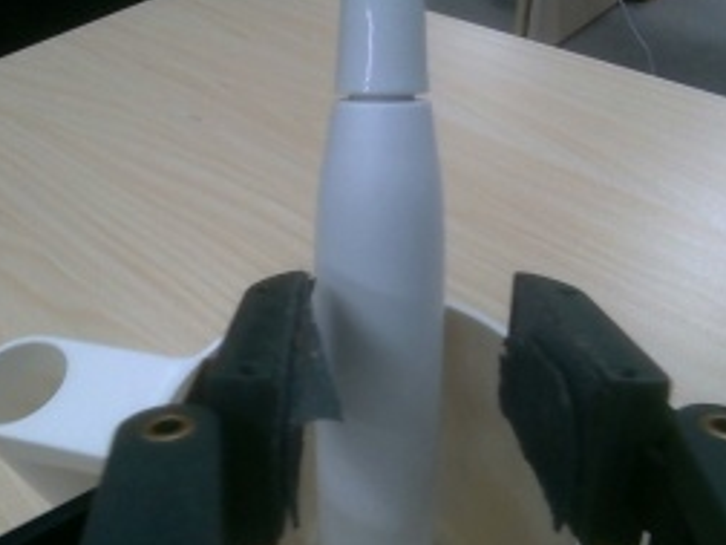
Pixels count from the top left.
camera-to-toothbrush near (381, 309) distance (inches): 3.5
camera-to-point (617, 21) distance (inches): 77.5
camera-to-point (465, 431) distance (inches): 4.9
